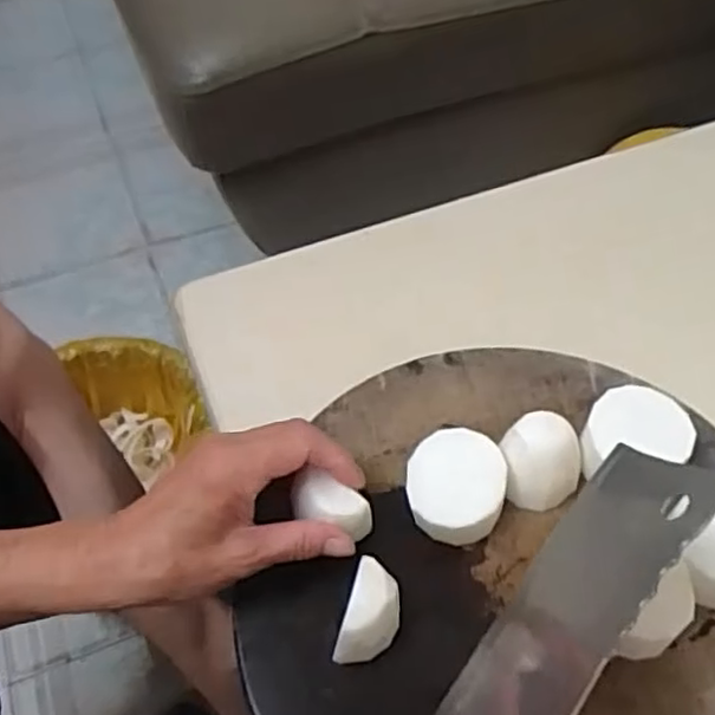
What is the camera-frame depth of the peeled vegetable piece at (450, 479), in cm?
43.0
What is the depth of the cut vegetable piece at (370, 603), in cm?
38.6
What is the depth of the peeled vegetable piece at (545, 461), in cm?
43.3
